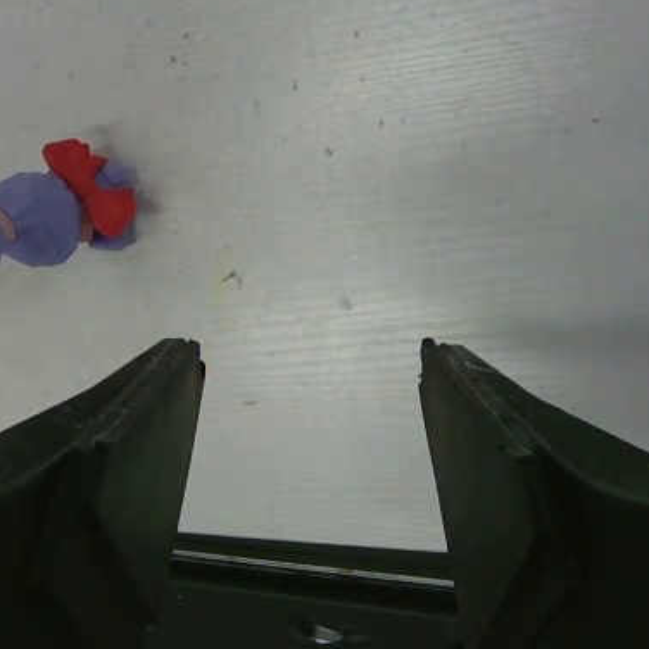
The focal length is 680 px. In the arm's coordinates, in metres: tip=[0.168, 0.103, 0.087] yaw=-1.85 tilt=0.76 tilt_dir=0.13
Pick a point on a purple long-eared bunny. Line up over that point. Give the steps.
Purple long-eared bunny: at (33, 218)
Going straight down, the gripper lands at: (396, 242)
Offset right in the image: about -0.114 m
Offset up in the image: about 0.009 m
Image right, in the arm's axes = (cos(yaw), sin(yaw)) = (cos(-1.85), sin(-1.85)) = (-0.276, -0.961)
Image up, in the arm's axes = (-sin(yaw), cos(yaw)) = (0.961, -0.276)
Move = offset right * image right + offset up * image up = -0.114 * (-0.276, -0.961) + 0.009 * (0.961, -0.276) = (0.040, 0.107) m
Target = tip + move = (0.168, 0.103) + (0.040, 0.107) = (0.208, 0.210) m
Length of the move = sqrt(0.040^2 + 0.107^2) = 0.114 m
Lined up before the move (within 0.02 m)? 0.114 >= 0.02, so no
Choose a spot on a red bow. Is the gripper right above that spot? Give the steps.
Red bow: at (111, 207)
Going straight down, the gripper lands at: (396, 242)
Offset right in the image: about -0.102 m
Offset up in the image: about 0.009 m
Image right, in the arm's axes = (cos(yaw), sin(yaw)) = (cos(-1.85), sin(-1.85)) = (-0.276, -0.961)
Image up, in the arm's axes = (-sin(yaw), cos(yaw)) = (0.961, -0.276)
Move = offset right * image right + offset up * image up = -0.102 * (-0.276, -0.961) + 0.009 * (0.961, -0.276) = (0.037, 0.096) m
Target = tip + move = (0.168, 0.103) + (0.037, 0.096) = (0.205, 0.199) m
Length of the move = sqrt(0.037^2 + 0.096^2) = 0.103 m
Lined up (within 0.02 m)? 0.103 >= 0.02, so no
